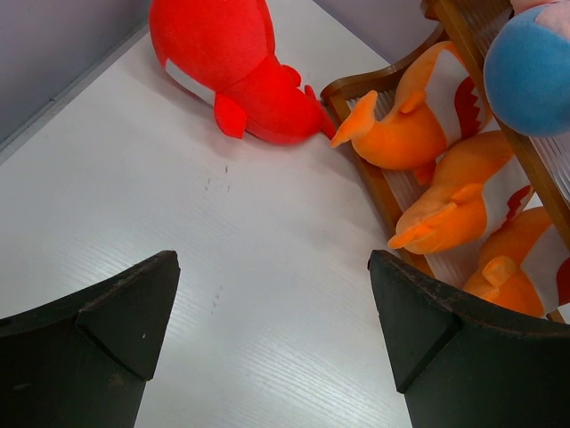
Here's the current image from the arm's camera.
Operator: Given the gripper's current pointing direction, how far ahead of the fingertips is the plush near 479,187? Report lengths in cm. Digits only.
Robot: 14.2
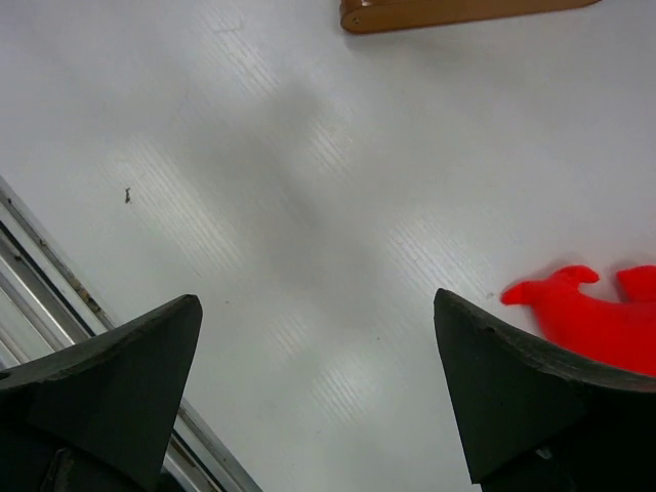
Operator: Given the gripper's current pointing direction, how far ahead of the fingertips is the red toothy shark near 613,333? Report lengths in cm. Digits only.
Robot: 4.4
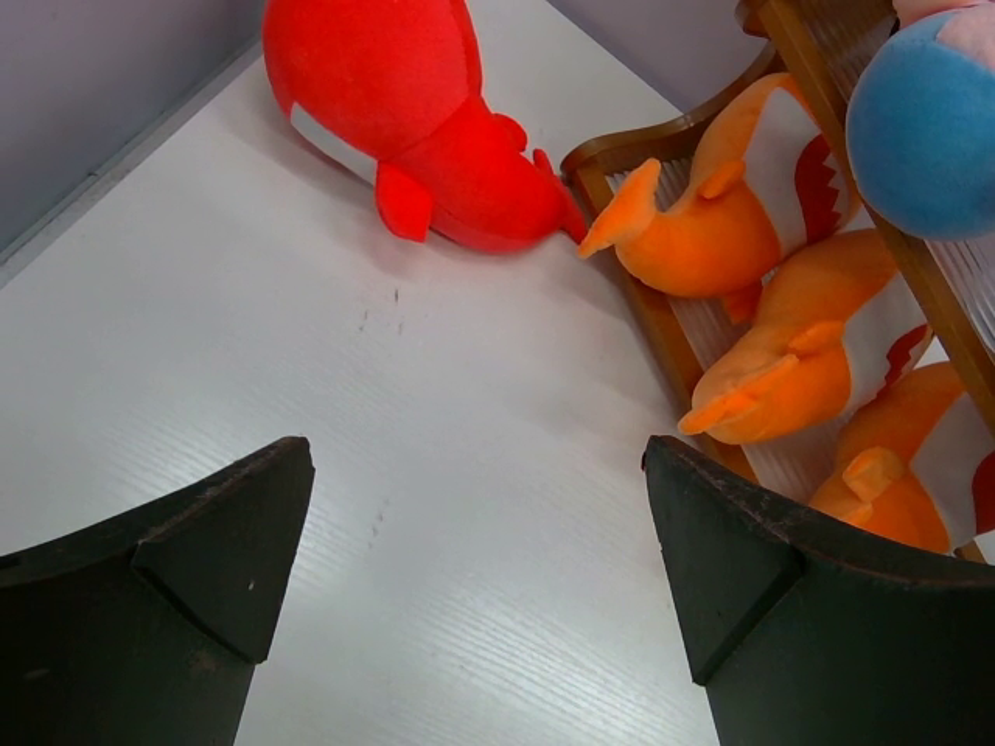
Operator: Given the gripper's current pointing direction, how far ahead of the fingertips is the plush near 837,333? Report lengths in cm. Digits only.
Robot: 14.1
